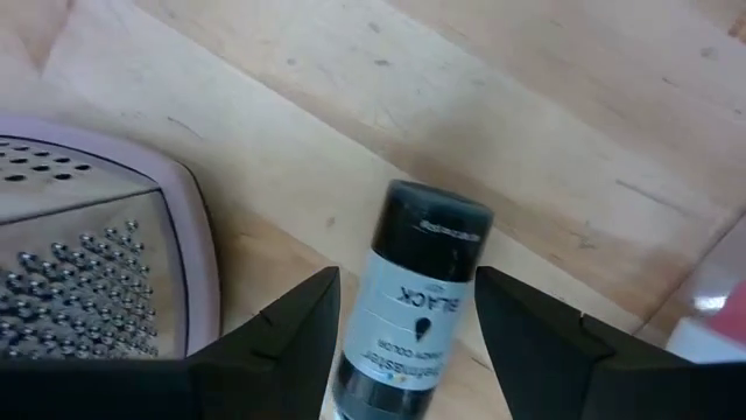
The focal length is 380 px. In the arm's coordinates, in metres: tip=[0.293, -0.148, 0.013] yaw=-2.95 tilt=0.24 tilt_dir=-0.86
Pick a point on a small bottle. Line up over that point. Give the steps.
Small bottle: at (410, 315)
Spot straight below the gripper: (411, 279)
Offset right in the picture ≈ 0.000 m
Offset up in the picture ≈ -0.010 m
Picture right, in the arm's axes = (cos(yaw), sin(yaw)) = (cos(-2.95), sin(-2.95)) = (-0.982, -0.190)
Picture up, in the arm's axes = (-sin(yaw), cos(yaw)) = (0.190, -0.982)
Move = offset right × picture right + offset up × picture up = 0.000 × (-0.982, -0.190) + (-0.010) × (0.190, -0.982) = (-0.002, 0.010) m
Target = tip + move = (0.293, -0.148) + (-0.002, 0.010) = (0.291, -0.138) m
Length of the move = √((-0.002)² + 0.010²) = 0.010 m
Lined up before the move (within 0.02 m)? 0.010 < 0.02, so yes
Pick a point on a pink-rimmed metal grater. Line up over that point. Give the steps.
Pink-rimmed metal grater: at (99, 274)
Spot straight below the gripper: (411, 279)
Offset right in the picture ≈ -0.086 m
Offset up in the picture ≈ 0.002 m
Picture right, in the arm's axes = (cos(yaw), sin(yaw)) = (cos(-2.95), sin(-2.95)) = (-0.982, -0.190)
Picture up, in the arm's axes = (-sin(yaw), cos(yaw)) = (0.190, -0.982)
Move = offset right × picture right + offset up × picture up = -0.086 × (-0.982, -0.190) + 0.002 × (0.190, -0.982) = (0.085, 0.014) m
Target = tip + move = (0.293, -0.148) + (0.085, 0.014) = (0.378, -0.134) m
Length of the move = √(0.085² + 0.014²) = 0.086 m
Lined up before the move (within 0.02 m)? 0.086 ≥ 0.02, so no
